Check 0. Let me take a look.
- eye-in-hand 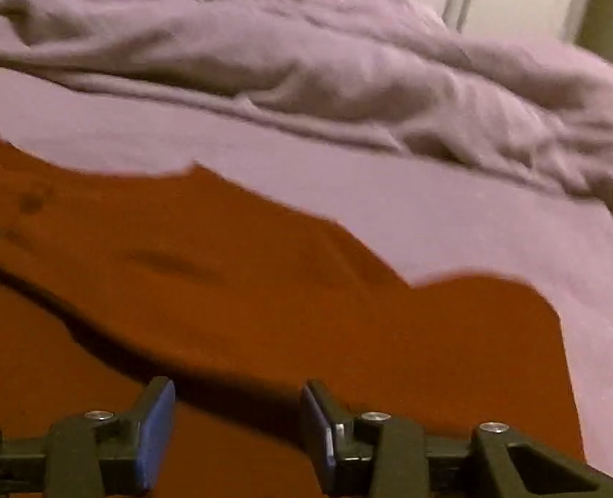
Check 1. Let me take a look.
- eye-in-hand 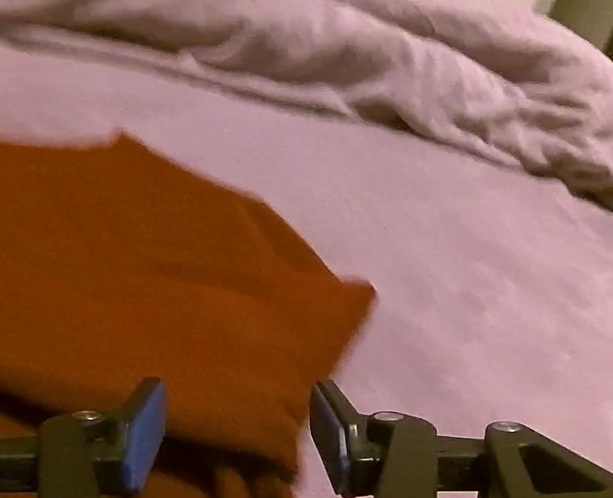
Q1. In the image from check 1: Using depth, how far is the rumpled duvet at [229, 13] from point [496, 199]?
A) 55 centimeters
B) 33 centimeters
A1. B

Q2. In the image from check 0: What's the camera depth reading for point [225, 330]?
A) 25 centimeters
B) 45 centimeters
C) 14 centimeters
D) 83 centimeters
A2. A

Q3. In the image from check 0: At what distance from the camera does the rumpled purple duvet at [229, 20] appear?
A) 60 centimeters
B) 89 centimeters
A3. A

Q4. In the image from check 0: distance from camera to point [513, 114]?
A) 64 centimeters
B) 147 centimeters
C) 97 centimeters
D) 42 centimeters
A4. A

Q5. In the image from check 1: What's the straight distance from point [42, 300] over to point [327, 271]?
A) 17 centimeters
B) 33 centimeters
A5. A

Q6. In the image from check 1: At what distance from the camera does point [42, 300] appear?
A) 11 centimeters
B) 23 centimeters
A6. B

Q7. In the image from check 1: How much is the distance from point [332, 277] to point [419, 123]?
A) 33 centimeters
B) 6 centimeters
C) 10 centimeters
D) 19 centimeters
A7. A

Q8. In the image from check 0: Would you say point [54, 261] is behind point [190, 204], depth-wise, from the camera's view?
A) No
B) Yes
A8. A

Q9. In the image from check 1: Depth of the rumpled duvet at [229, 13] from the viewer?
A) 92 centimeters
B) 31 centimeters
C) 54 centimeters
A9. C

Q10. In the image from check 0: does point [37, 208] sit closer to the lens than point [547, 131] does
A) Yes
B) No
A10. A

